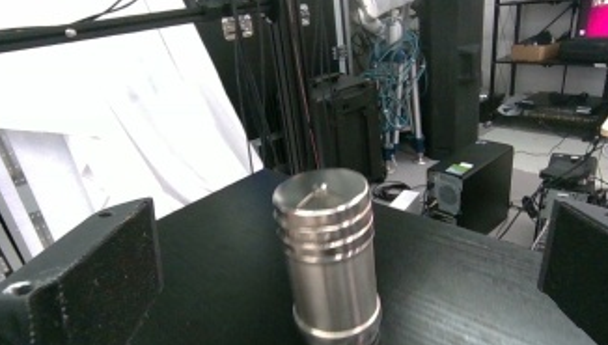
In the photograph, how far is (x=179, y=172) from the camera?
186.3 centimetres

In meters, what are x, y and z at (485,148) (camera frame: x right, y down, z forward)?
(0.774, -0.103, 1.713)

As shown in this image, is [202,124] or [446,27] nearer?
[202,124]

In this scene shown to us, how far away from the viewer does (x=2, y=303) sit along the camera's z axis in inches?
2.21

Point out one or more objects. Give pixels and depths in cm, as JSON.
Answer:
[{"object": "ribbed steel cylinder", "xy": [329, 262], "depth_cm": 16.1}, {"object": "small black stand", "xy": [476, 331], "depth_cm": 18.8}]

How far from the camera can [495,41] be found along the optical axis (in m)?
2.776

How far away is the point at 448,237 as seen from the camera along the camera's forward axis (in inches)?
10.22

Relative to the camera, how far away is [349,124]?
2.044 metres

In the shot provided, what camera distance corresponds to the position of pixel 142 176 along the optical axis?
174.6 centimetres

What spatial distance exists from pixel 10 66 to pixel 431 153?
2.104 m

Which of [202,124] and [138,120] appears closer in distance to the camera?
[138,120]

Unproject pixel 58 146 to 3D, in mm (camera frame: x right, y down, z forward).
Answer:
(-963, -102, 1606)

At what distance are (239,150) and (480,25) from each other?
1456 mm

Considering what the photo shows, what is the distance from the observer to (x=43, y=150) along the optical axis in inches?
62.25

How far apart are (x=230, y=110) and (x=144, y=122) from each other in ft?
1.290

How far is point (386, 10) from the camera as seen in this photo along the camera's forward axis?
249.4 centimetres

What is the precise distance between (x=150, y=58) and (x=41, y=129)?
502mm

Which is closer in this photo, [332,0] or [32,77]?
[32,77]
